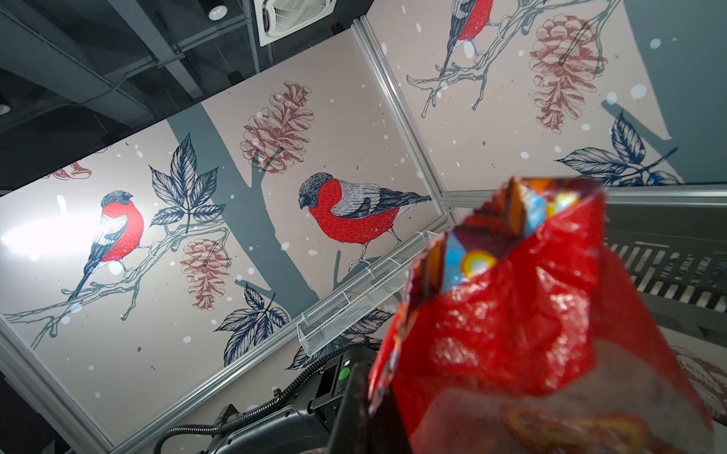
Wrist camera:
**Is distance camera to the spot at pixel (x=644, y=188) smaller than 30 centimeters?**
no

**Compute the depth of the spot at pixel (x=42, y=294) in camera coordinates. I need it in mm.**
I'd estimate 650 millimeters.

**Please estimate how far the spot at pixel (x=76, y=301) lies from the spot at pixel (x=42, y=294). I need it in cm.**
About 6.2 centimeters, straight-line.

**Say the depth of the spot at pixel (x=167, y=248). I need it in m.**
Depth: 0.713 meters.

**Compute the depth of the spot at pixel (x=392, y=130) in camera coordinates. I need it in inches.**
The camera is 33.3 inches from the spot at pixel (x=392, y=130).

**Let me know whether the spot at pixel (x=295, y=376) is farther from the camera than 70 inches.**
no

